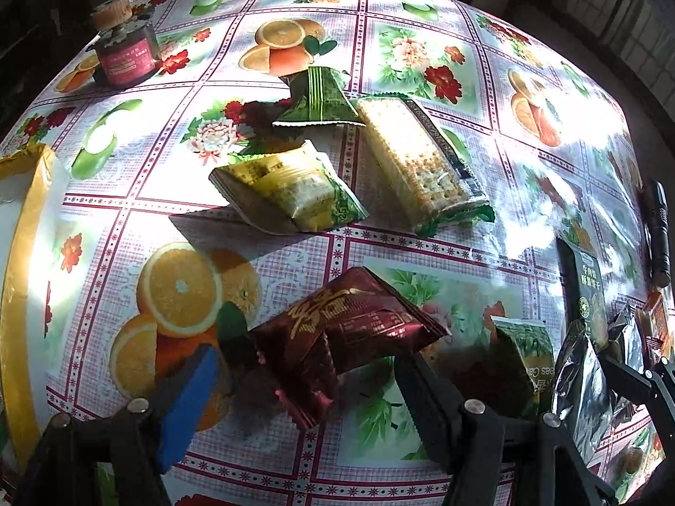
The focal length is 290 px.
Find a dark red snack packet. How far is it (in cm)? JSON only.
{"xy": [342, 330], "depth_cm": 9.9}
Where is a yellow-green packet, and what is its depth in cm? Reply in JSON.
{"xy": [290, 188], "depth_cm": 12.0}
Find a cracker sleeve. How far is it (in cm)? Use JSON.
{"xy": [418, 159], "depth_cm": 14.0}
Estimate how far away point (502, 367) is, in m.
0.12
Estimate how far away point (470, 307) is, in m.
0.13
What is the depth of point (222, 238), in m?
0.14
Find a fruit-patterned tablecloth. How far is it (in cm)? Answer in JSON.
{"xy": [309, 459], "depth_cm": 10.7}
